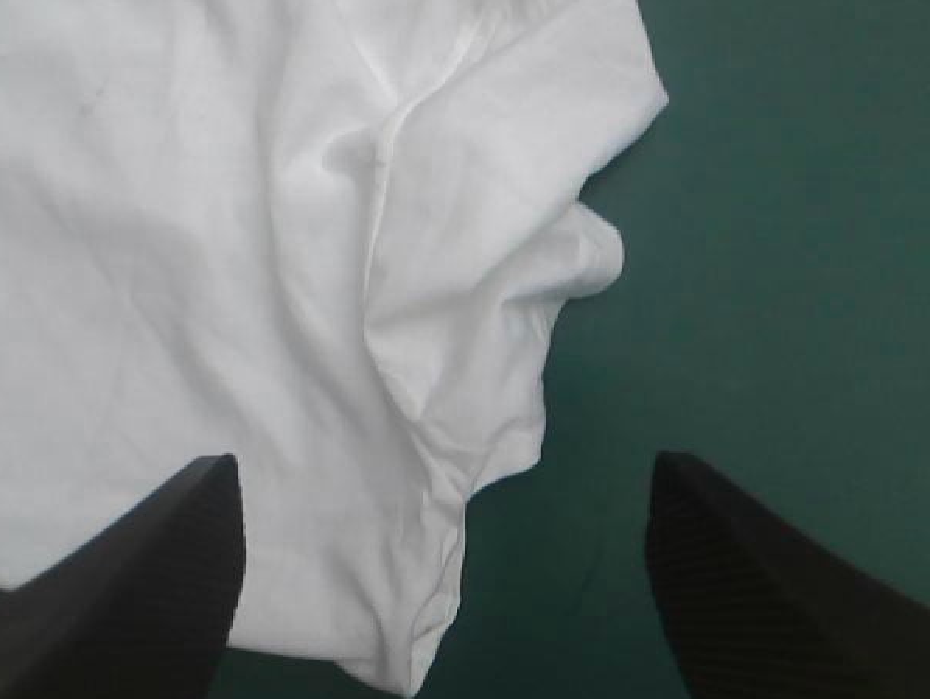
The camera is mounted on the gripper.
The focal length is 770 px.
Operator: Along the tool's pointing axis, how far past the tip is the sleeve? Report lengths in inches.
Robot: 7.2 inches
Operator: If the hand keeps moving straight where it points, how far until the fingertips are level with the white fabric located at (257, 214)? Report lengths in inches.
Robot: 7.3 inches
Operator: How far left or right of the fingertips is the sleeve? Report lengths in inches.
Robot: right: 0.8 inches
Operator: How far apart sideways are the gripper tips and the white fabric, and in what direction? Report lengths in inches.
Robot: left: 2.7 inches
